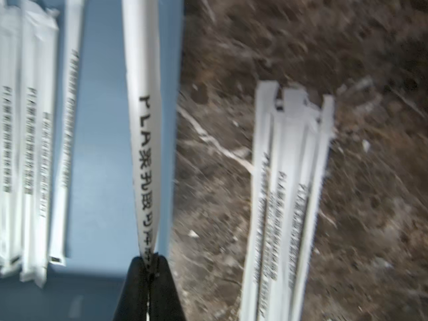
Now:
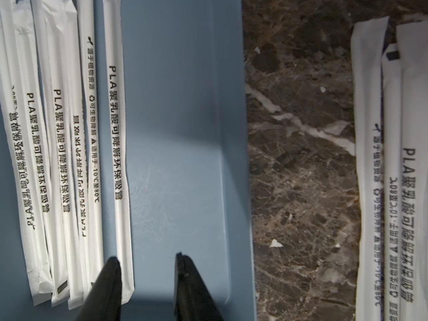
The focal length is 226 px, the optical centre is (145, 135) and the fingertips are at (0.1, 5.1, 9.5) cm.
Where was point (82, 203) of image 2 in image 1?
[44, 187]
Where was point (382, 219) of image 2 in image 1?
[263, 220]
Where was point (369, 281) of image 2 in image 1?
[252, 265]
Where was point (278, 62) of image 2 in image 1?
[208, 98]
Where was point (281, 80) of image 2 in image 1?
[208, 112]
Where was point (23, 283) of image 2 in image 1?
out of view
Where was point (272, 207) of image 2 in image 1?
[193, 205]
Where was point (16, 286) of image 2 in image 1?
out of view
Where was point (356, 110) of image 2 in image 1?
[255, 141]
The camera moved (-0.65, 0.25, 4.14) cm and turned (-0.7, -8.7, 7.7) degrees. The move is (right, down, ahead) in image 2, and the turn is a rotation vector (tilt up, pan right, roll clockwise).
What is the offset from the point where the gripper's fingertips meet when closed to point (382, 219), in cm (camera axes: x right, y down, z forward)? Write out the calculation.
In image 1: (263, 220)
Lens distortion: small
Corrected for the turn = (263, 220) rotated by (0.7, 8.7, -7.7) degrees = (322, 205)
Disparity in x = 322 − 382 = -60 px
Pixels from centre = 322 − 145 = 177 px
Depth = (focal length × move right − pixels from centre × move ahead) ÷ disparity = (226 × (-0.65) − 177 × 4.14) ÷ (-60) = (-146.9 − 732.78) ÷ (-60) = -879.68 ÷ (-60) = 14.7 cm
Right of the camera ≈ 15.6 cm
Down from the camera ≈ 5.1 cm
From the fingertips = (right, down, depth) − fingertips = (15.6, 5.1, 14.7) − (0.1, 5.1, 9.5) = (15.5, 0.0, 5.2) cm
Is that point where the fingertips would close? no
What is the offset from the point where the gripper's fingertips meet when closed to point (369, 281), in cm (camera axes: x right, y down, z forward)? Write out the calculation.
In image 1: (252, 265)
Lens distortion: small
Corrected for the turn = (252, 265) rotated by (0.7, 8.7, -7.7) degrees = (315, 254)
Disparity in x = 315 − 369 = -54 px
Pixels from centre = 315 − 145 = 170 px
Depth = (focal length × move right − pixels from centre × move ahead) ÷ disparity = (226 × (-0.65) − 170 × 4.14) ÷ (-54) = (-146.9 − 703.8) ÷ (-54) = -850.7 ÷ (-54) = 15.8 cm
Right of the camera ≈ 15.8 cm
Down from the camera ≈ 9.5 cm
From the fingertips = (right, down, depth) − fingertips = (15.8, 9.5, 15.8) − (0.1, 5.1, 9.5) = (15.7, 4.4, 6.3) cm
Is that point where the fingertips would close? no
